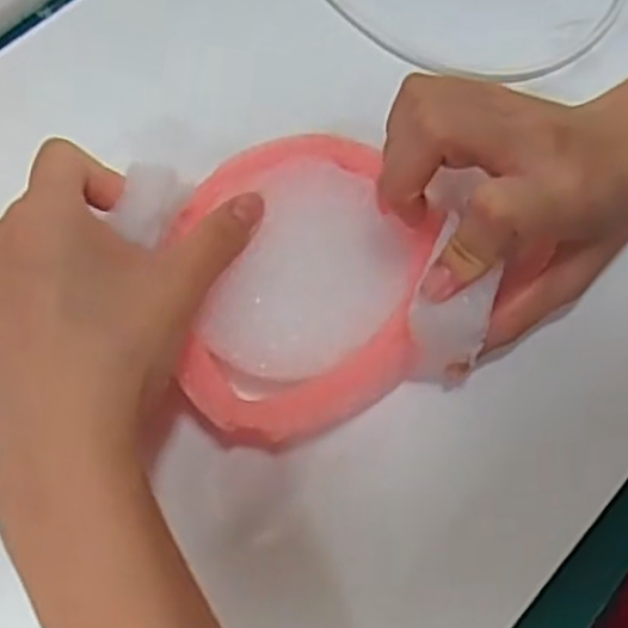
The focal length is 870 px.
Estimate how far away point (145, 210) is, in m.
0.280
